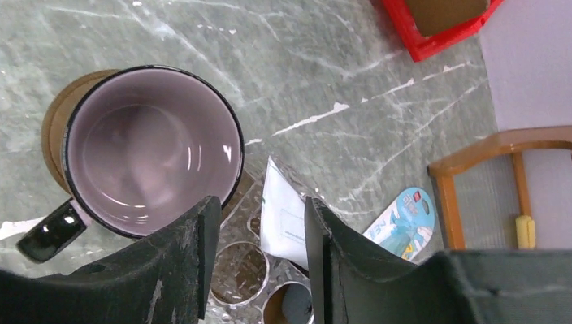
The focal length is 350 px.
I'd like the distance from the camera to the point at x=547, y=12.
44.5cm

what is distance of the point at x=270, y=90 to the camera
33.5cm

Find the distance between the point at x=101, y=122 and the camera.
22.7cm

What's the distance to the point at x=551, y=153 from the camera position?
49.6cm

Tell me the distance from the viewpoint to the point at x=363, y=24.
39.6cm

